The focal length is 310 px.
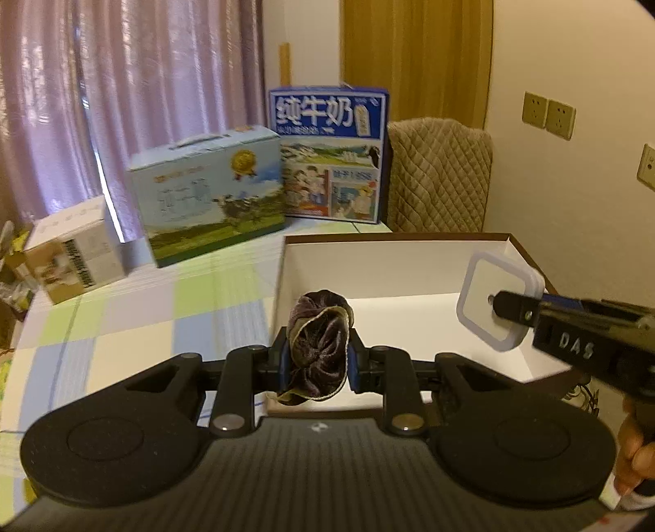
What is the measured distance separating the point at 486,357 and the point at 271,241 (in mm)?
443

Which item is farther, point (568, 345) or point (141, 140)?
point (141, 140)

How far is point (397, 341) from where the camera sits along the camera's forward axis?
40.5cm

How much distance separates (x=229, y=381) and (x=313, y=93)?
0.55 m

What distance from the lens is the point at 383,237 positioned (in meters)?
0.41

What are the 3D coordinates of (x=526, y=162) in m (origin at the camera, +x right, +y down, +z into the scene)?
(0.599, -0.286, 0.705)

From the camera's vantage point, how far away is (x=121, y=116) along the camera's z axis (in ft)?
3.50

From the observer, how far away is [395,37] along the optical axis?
1.842ft

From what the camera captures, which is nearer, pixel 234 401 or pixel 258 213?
pixel 234 401

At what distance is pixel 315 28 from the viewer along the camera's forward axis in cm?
62.0

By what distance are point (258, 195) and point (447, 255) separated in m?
0.35

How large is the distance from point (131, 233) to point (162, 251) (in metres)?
1.10

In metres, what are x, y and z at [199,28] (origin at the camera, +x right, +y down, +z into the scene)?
(-0.533, -1.027, 0.981)

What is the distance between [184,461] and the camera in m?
0.04

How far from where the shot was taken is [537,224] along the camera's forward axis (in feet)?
2.39

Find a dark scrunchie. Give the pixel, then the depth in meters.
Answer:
(319,344), 0.132 meters

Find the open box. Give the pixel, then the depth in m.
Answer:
(409,262), 0.432 m

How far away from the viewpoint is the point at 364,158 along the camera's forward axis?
566 millimetres

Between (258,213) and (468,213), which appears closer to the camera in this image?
(258,213)
